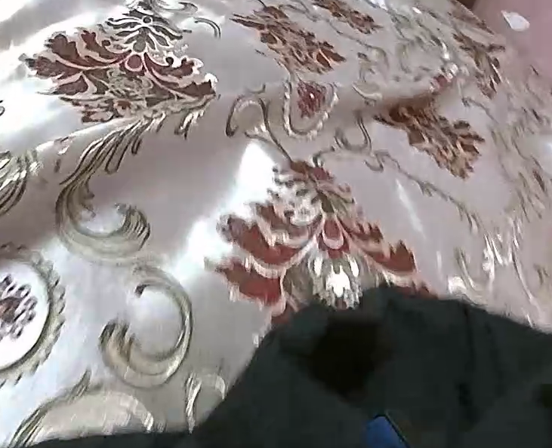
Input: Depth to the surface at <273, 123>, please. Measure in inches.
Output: 14.4 inches
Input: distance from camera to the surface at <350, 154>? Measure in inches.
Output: 15.6 inches
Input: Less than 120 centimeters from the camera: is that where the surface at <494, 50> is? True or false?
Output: true
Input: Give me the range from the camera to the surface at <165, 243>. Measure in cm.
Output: 25.9 centimeters
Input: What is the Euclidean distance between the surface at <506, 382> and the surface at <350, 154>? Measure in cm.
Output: 23.9 centimeters
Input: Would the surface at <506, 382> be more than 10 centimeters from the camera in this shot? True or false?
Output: true
